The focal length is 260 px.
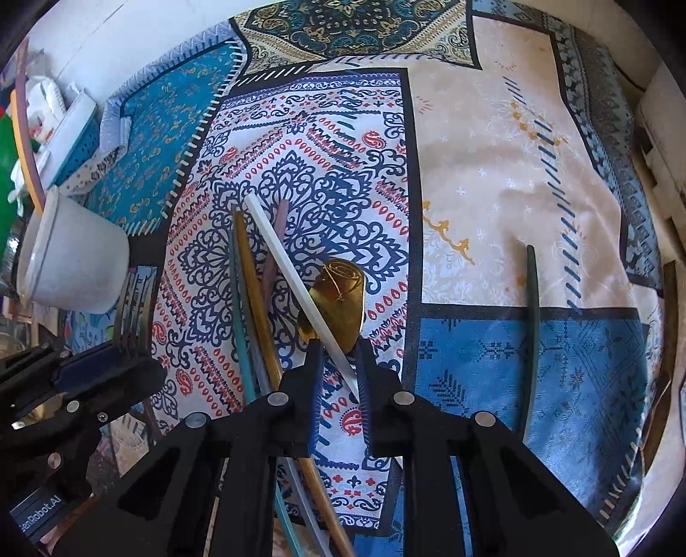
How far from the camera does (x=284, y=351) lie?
0.136 meters

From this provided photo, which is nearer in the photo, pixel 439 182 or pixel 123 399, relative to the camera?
pixel 123 399

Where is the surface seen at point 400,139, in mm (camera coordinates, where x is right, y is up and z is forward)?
(42, 93, 150)

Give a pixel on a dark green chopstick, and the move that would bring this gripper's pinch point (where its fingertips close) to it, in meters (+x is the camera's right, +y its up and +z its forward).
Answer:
[532, 326], offset (0.103, 0.014, -0.018)

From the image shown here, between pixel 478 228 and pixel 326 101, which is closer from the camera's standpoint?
pixel 478 228

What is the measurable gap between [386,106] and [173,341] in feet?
0.725

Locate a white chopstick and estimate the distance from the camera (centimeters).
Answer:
(300, 291), 12.9 centimeters

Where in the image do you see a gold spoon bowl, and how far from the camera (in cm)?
(339, 300), 12.3 cm

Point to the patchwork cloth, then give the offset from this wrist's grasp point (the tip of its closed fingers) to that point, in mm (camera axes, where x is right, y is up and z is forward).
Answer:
(493, 172), offset (98, 106, 4)

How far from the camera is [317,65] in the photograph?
186 mm

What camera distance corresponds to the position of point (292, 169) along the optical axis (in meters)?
0.160

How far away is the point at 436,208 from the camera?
0.133 meters

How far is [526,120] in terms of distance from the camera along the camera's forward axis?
135 mm

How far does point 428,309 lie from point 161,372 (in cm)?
13.2

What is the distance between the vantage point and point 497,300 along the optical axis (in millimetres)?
120

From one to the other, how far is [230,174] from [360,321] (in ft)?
0.445

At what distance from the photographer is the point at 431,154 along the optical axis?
0.143 metres

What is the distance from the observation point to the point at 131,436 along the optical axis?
0.143 metres

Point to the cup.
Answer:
(73, 266)

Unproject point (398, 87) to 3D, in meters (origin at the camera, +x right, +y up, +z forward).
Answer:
(0.050, 0.154, 0.162)

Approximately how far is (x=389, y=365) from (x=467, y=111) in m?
0.182
